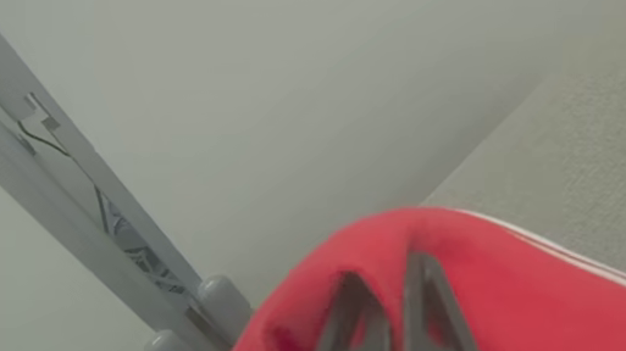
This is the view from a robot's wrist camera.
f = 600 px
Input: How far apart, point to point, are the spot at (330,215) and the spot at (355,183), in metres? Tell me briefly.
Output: I'd say 0.050 meters.
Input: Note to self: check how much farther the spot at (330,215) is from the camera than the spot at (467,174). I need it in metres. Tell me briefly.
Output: The spot at (330,215) is 0.275 meters farther back.
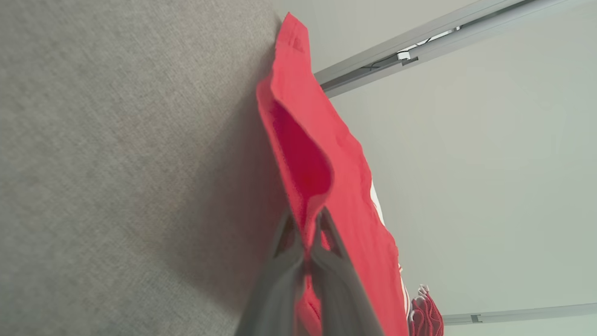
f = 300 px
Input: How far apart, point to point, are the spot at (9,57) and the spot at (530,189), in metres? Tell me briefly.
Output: I'd say 0.954 meters.
